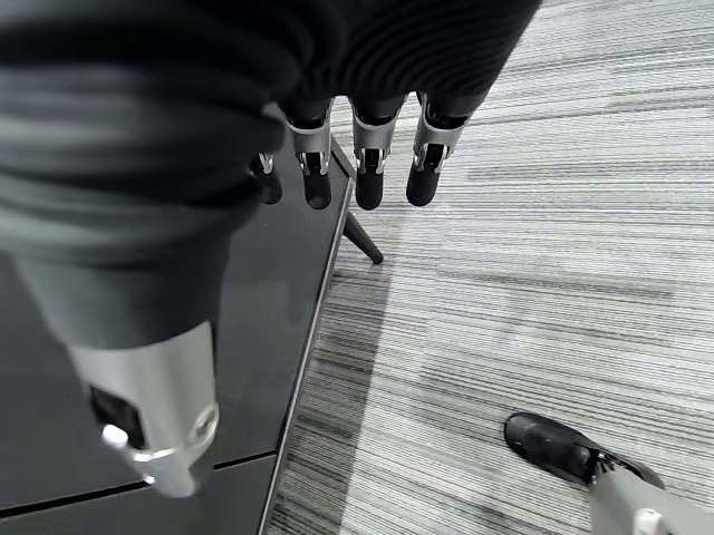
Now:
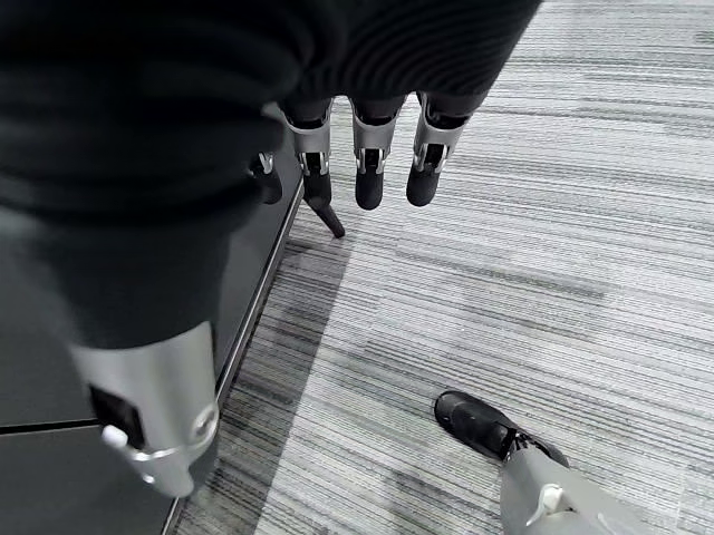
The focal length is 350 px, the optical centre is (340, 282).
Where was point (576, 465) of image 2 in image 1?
[671, 483]
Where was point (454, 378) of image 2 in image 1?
[520, 398]
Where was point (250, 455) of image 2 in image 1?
[316, 493]
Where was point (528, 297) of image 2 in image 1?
[588, 304]
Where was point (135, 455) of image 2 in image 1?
on the gripper
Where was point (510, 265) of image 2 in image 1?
[563, 273]
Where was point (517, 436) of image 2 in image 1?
[600, 457]
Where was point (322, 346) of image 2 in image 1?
[375, 374]
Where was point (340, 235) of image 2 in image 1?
[379, 261]
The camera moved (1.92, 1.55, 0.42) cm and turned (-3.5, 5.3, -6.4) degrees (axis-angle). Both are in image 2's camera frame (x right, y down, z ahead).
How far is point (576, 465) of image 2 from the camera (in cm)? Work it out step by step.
Same point in image 1: (671, 483)
Lens distortion: small
Without the rotation = (671, 483) rotated by (3.5, -5.3, 6.4) degrees = (585, 472)
Disparity in x = 585 - 576 = 9 px, too small to triangulate
Depth ≈ 47.7 cm
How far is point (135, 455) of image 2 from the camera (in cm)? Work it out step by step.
Same point in image 1: it moves with the camera, so can't triangulate
Depth ≈ 8.3 cm
